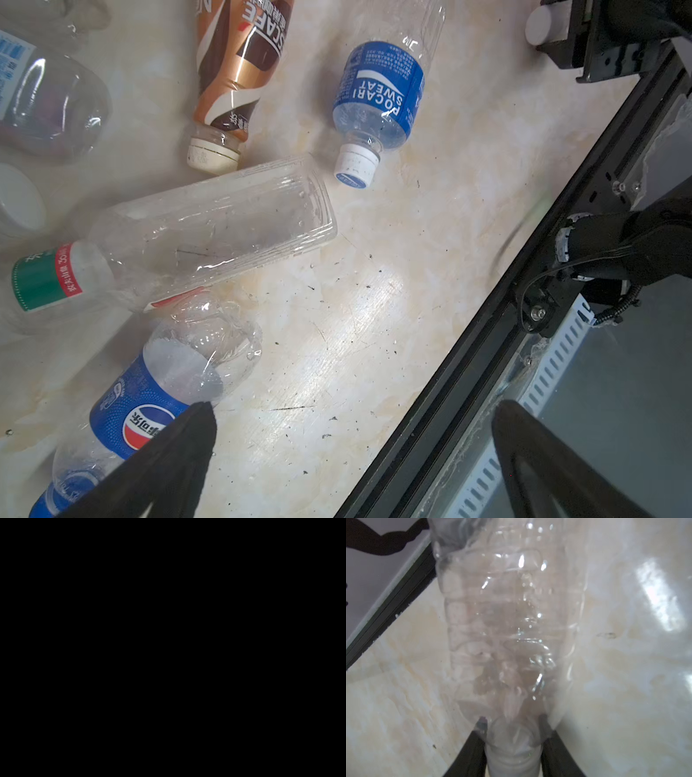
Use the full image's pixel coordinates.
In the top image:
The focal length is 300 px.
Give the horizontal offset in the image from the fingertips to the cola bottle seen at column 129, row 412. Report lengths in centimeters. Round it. Left by 12cm.
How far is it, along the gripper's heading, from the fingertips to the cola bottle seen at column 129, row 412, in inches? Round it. 2in.
